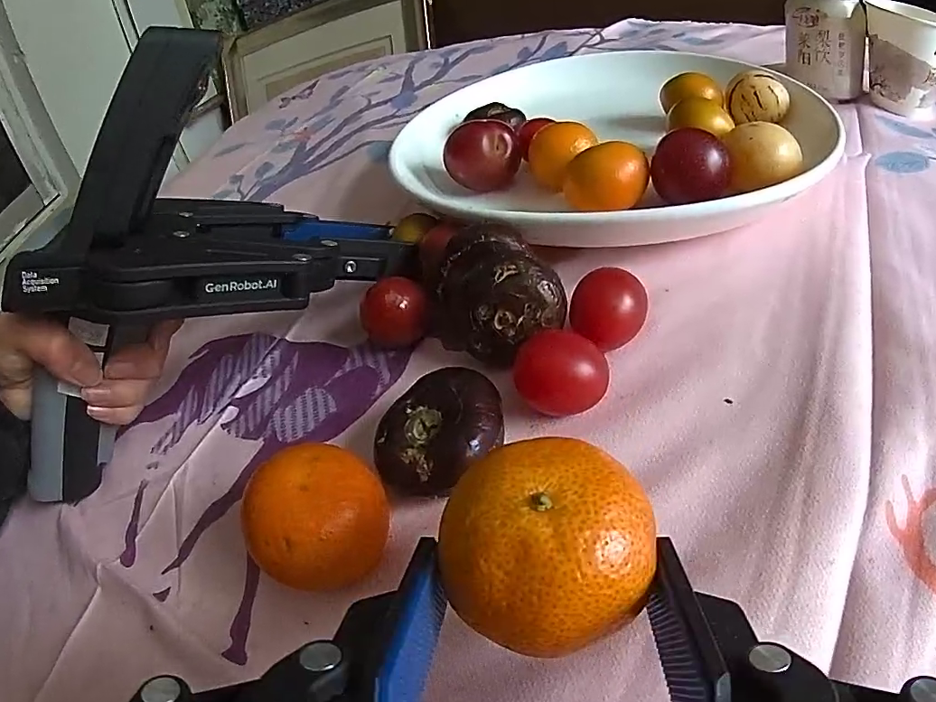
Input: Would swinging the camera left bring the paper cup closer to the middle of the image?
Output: no
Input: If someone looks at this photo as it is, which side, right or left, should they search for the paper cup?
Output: right
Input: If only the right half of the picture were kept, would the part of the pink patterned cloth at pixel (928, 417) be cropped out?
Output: no
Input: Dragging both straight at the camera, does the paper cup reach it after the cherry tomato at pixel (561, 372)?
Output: yes
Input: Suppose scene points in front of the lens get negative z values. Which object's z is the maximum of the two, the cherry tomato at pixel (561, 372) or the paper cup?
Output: the cherry tomato
